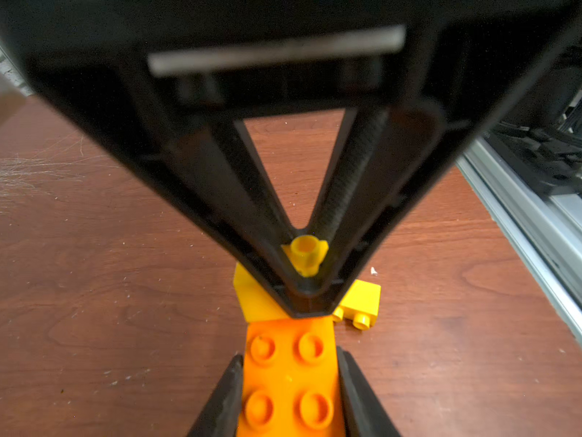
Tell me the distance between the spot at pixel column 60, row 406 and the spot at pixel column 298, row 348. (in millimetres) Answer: 155
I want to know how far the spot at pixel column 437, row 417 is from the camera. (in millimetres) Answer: 117
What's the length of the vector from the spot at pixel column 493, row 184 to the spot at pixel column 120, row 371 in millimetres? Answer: 325
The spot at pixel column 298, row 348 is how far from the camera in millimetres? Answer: 88
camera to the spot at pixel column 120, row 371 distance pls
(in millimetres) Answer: 147
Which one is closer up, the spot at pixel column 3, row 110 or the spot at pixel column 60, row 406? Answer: spot at pixel column 60, row 406
